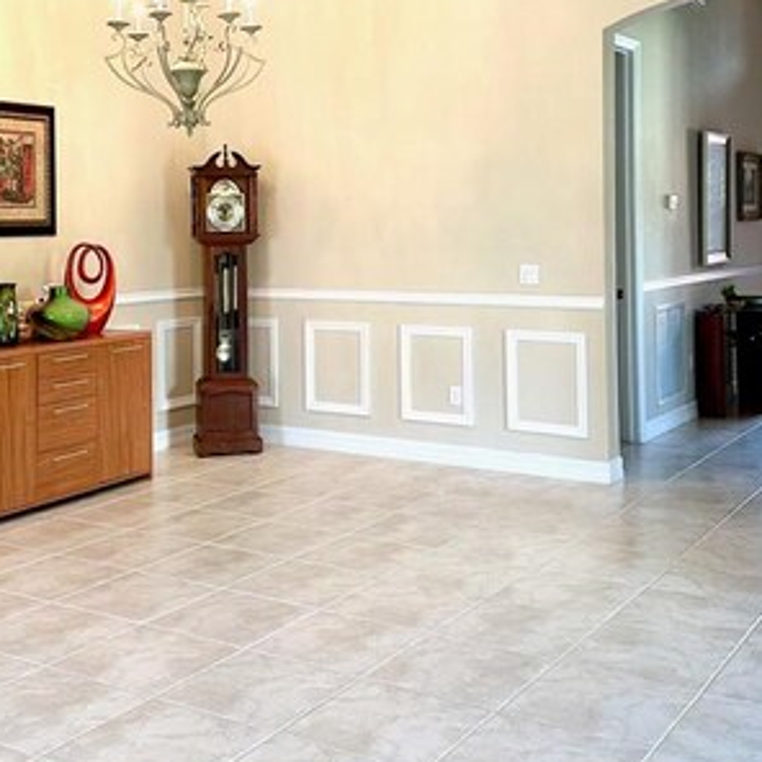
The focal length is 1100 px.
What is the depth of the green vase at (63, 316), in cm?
570.3
